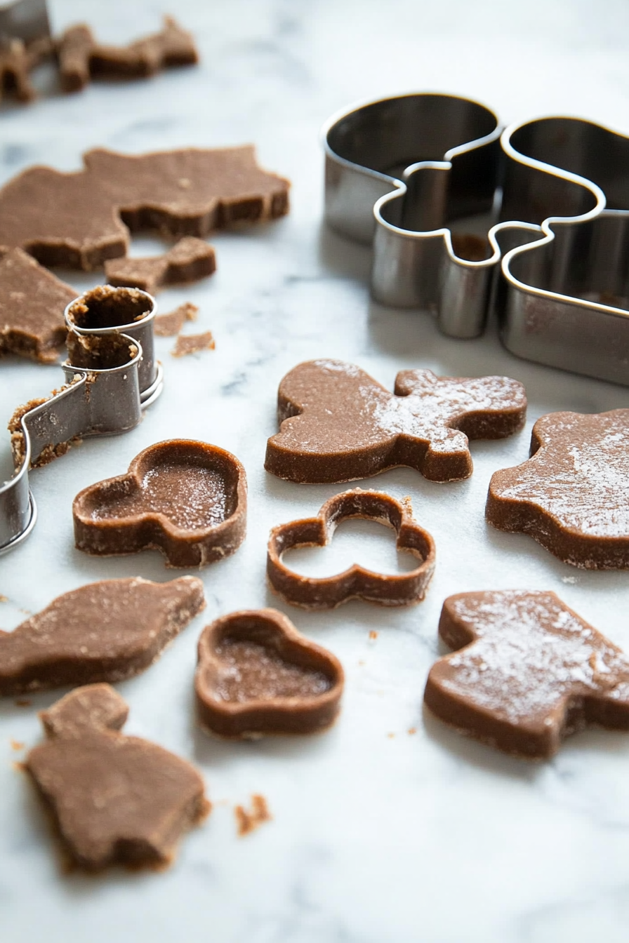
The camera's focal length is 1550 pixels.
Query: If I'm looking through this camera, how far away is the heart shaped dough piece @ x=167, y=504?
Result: about 43.8 centimeters
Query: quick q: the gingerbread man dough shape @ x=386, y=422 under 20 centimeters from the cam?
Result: nope
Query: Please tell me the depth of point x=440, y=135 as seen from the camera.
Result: about 58.3 centimeters
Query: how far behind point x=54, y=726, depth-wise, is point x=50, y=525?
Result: about 6.1 centimeters
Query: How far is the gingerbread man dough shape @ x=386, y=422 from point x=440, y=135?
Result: about 16.9 centimeters
